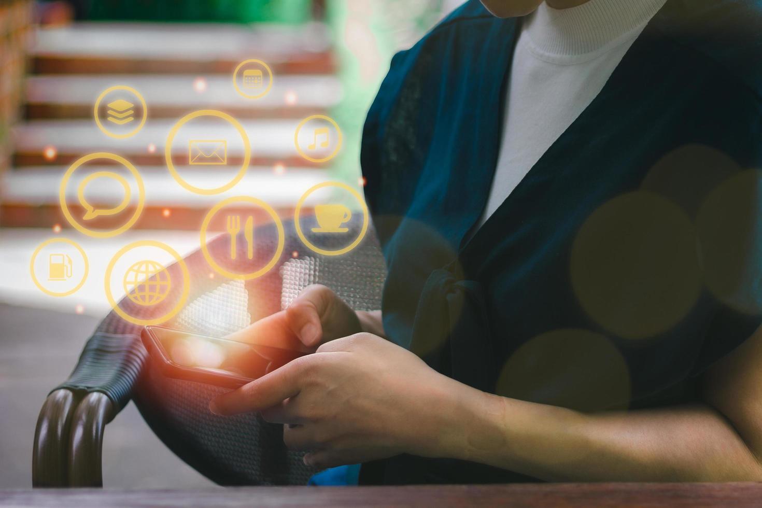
[request] Can you tell if the mobile phone is more than 60 inches away from the camera? Answer yes or no.
[reply] No
[request] Work out whether the wicker chair or point <604, 382> is the more distant one.
[reply] The wicker chair
[request] how far is it the wicker chair at pixel <184, 399> to the mobile phone at pixel <211, 356>
[reply] 10.6 inches
